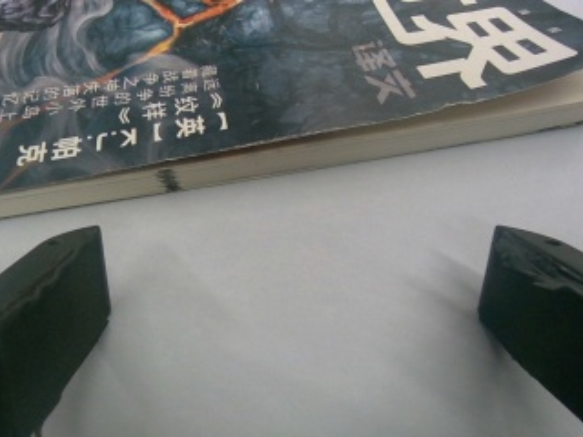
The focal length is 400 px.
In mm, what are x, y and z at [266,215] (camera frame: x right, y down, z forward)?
(-7, -1, 110)

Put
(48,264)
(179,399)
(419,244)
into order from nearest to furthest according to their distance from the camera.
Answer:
(48,264)
(179,399)
(419,244)

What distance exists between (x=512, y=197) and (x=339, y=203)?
0.048m

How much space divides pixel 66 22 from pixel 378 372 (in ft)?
0.460

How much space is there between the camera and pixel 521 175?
0.119 metres

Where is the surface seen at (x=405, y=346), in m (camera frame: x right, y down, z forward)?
(0.026, 0.030, 0.095)

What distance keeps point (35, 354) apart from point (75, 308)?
12mm

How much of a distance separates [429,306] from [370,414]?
0.095 feet

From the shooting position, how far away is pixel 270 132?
0.104 meters

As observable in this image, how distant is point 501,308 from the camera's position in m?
0.080

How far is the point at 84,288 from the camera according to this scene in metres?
0.072

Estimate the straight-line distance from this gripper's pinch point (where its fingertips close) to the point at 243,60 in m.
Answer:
0.057

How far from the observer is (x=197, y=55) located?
0.393 ft

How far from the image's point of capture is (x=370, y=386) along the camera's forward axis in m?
0.090

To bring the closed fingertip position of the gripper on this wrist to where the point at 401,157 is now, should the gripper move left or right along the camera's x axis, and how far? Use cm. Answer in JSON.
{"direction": "right", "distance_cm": 3.3}

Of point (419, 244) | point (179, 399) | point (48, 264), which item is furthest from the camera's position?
point (419, 244)

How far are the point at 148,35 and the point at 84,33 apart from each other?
2.1cm

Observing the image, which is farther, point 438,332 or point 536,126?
point 536,126

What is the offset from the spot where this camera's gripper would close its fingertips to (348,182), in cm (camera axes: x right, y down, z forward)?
(1.7, -1.7, 0.3)

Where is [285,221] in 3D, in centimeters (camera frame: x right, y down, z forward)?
(-0.2, 0.1, 10.9)

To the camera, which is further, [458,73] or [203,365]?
[458,73]

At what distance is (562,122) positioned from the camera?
0.125 m

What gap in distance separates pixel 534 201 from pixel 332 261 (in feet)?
0.196

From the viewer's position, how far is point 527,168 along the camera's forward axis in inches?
4.73

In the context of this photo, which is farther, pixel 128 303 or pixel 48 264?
pixel 128 303

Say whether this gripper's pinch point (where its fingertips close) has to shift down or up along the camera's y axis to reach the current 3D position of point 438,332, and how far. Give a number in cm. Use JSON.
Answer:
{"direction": "down", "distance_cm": 2.1}

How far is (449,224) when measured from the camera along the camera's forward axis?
4.35 inches
